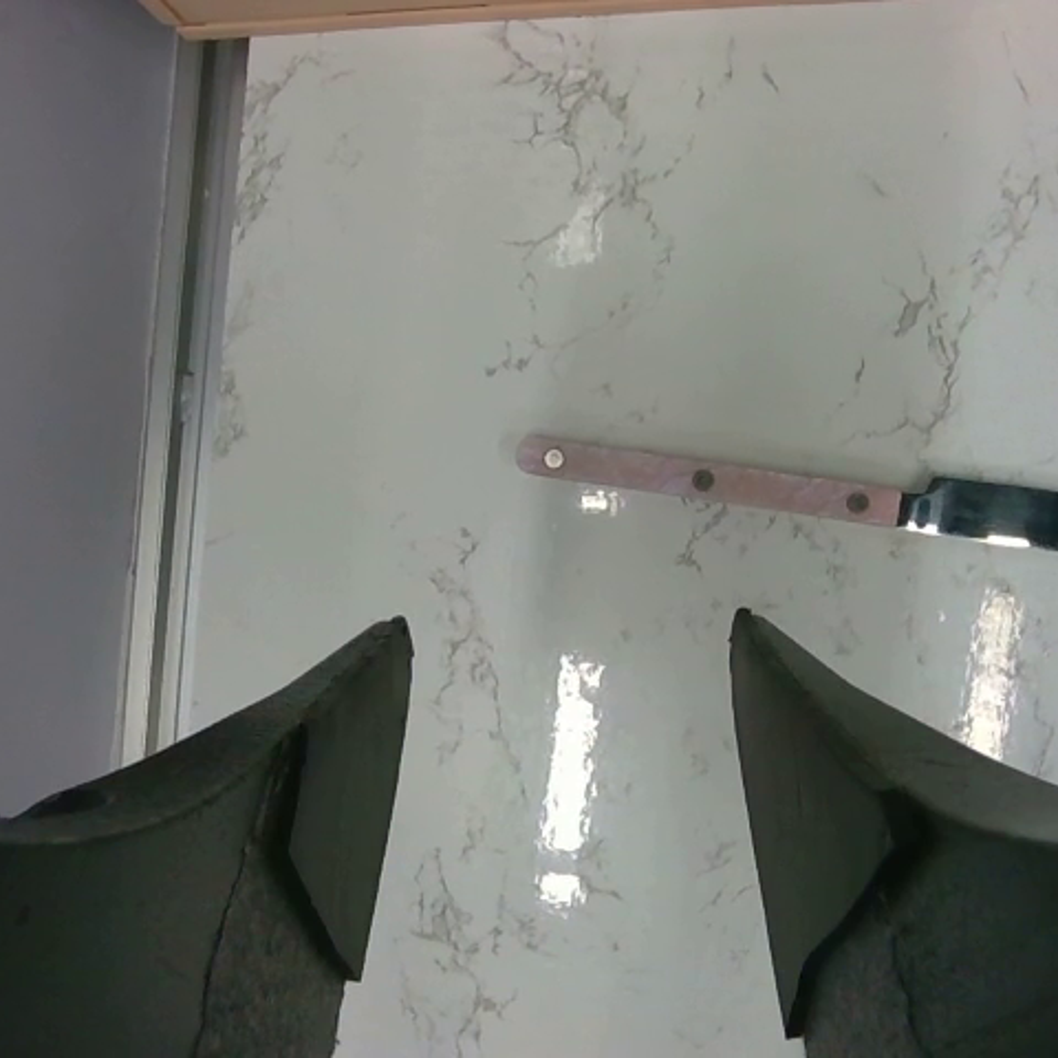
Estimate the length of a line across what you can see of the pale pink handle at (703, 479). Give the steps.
Actual size ≈ 11.6 cm
Edge pixels: (516, 452), (898, 509)
Apparent size = √((898 − 516)² + (509 − 452)²) = 386 px
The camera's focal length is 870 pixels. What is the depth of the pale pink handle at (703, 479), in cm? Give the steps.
Distance = focal length × actual size ÷ apparent size = 870 × 11.6 ÷ 386 = 26.1 cm
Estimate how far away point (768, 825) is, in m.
0.120
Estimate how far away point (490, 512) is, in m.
0.276
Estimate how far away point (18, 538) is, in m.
0.282
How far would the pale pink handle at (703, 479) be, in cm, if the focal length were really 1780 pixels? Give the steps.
Distance = focal length × actual size ÷ apparent size = 1780 × 11.6 ÷ 386 = 53.5 cm
